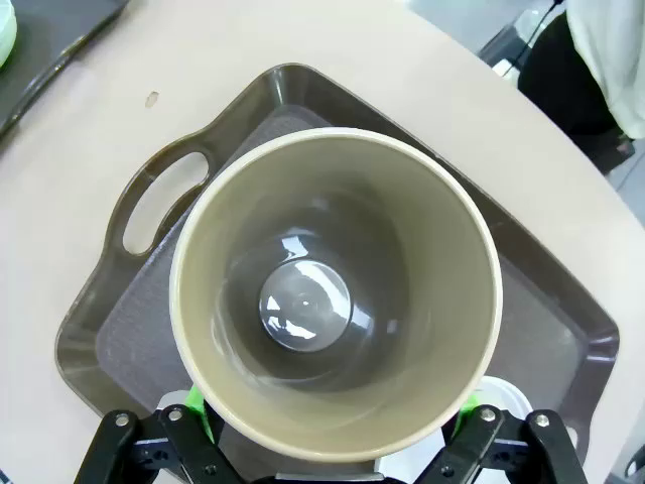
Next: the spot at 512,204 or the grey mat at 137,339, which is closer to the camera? The grey mat at 137,339.
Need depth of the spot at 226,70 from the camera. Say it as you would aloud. Twenty-seven centimetres.
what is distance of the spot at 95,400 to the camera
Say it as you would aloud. Twenty centimetres.
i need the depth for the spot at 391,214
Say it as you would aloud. Twelve centimetres.
